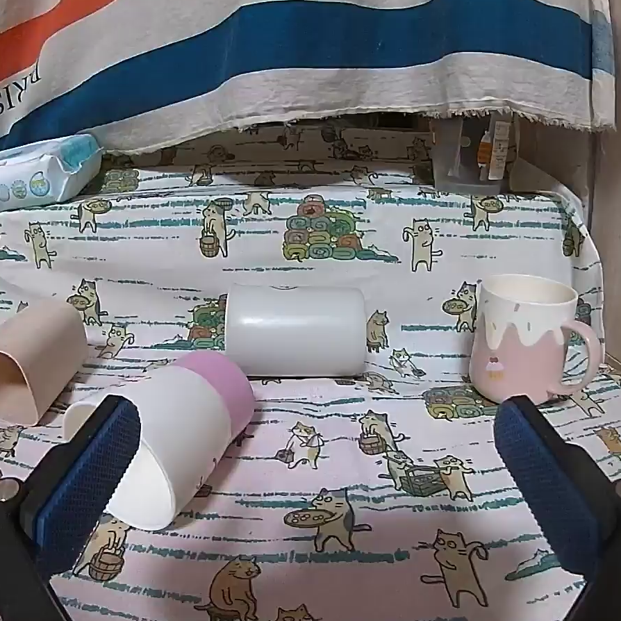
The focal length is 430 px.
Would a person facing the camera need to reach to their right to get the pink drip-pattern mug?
no
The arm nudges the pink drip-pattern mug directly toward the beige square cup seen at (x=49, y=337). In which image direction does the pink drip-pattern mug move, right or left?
left
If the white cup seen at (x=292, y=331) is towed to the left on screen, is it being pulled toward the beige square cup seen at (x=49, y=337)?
yes
